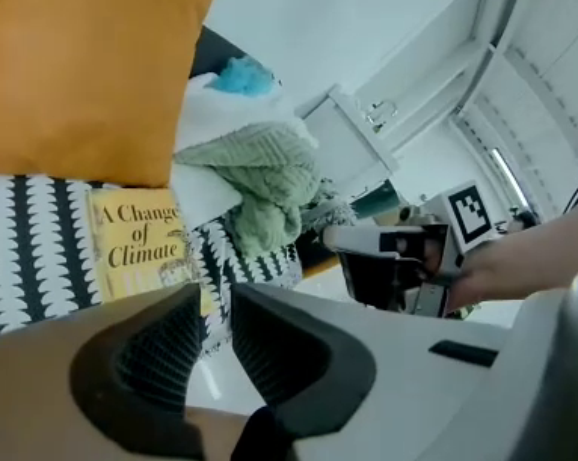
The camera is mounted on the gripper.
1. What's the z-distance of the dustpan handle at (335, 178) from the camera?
no dustpan handle in view
